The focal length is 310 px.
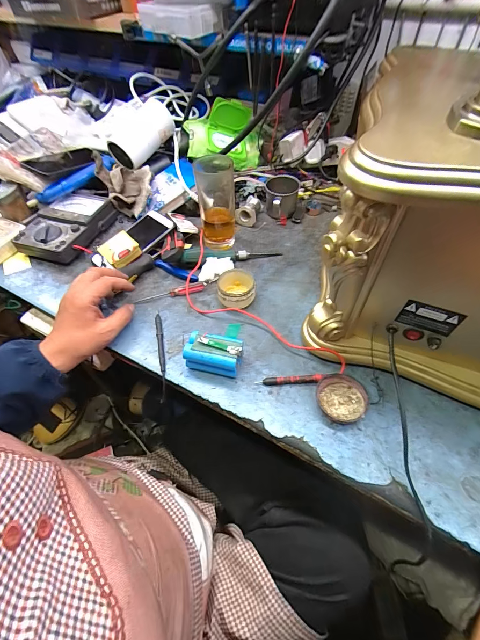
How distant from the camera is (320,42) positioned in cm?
47.8

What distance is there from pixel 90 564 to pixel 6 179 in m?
0.67

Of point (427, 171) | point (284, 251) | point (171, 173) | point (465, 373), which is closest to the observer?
point (427, 171)

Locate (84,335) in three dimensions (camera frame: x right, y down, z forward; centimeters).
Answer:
(-21.2, 2.1, 41.6)

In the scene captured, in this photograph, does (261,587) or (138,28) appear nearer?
(261,587)

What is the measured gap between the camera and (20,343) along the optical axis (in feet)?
1.36

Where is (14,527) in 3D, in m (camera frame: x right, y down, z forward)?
(-0.155, 0.142, 0.209)

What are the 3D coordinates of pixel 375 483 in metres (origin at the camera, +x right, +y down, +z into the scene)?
(0.149, 0.180, 0.336)

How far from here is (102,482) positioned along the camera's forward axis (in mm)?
363

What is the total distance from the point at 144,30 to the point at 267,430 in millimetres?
690

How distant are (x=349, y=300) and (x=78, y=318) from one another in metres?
0.35

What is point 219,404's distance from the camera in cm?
39.9

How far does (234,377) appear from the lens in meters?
0.42

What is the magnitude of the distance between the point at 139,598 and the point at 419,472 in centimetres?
30.3

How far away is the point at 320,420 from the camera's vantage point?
38.0cm

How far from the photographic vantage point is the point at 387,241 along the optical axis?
11.34 inches

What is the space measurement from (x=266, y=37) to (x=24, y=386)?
64.2 centimetres

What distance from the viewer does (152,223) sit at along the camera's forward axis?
0.60 meters

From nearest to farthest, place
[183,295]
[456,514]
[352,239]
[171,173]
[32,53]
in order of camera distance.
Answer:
1. [352,239]
2. [456,514]
3. [183,295]
4. [171,173]
5. [32,53]

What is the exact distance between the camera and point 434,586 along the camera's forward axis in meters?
0.68

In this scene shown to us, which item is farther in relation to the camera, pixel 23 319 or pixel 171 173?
pixel 171 173

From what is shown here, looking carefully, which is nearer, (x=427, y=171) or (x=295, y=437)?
(x=427, y=171)

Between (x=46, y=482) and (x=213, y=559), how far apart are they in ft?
1.01
